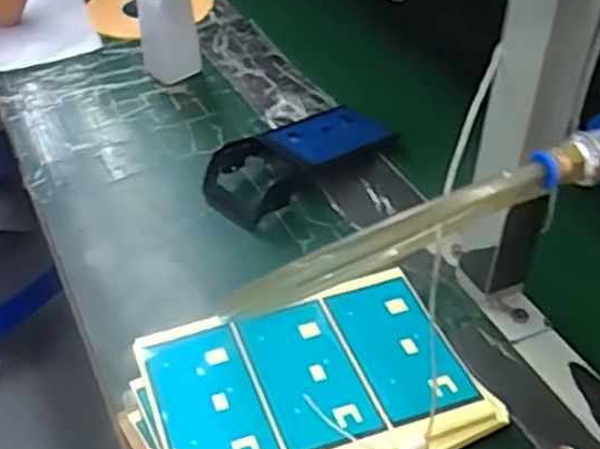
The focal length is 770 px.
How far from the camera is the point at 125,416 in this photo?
55.5 cm

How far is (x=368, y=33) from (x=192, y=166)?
0.321m

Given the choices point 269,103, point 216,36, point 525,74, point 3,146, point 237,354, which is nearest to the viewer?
point 525,74

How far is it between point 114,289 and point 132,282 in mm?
16

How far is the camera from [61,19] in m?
1.026

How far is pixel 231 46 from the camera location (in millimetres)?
937

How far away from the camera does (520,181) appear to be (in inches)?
11.01

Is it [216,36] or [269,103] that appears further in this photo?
[216,36]

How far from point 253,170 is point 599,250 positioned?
32.2 cm

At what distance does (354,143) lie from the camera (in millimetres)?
782

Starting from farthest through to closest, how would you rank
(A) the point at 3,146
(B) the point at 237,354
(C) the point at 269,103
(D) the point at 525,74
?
(A) the point at 3,146 > (C) the point at 269,103 > (B) the point at 237,354 > (D) the point at 525,74

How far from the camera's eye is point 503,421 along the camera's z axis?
54.9 cm

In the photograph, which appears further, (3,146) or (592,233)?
(3,146)

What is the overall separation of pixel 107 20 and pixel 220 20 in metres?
0.160

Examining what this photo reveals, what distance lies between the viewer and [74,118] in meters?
0.850

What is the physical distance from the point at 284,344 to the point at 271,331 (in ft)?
0.050

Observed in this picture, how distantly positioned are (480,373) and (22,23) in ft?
2.484

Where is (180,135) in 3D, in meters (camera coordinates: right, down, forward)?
(-0.128, -0.096, 0.821)

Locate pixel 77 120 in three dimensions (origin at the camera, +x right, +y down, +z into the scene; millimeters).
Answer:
(-249, -116, 849)

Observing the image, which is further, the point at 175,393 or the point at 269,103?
the point at 269,103

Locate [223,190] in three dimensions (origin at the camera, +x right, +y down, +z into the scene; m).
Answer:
(-0.075, -0.033, 0.748)

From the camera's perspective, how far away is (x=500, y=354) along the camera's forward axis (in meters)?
0.612

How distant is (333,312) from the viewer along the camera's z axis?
609 mm
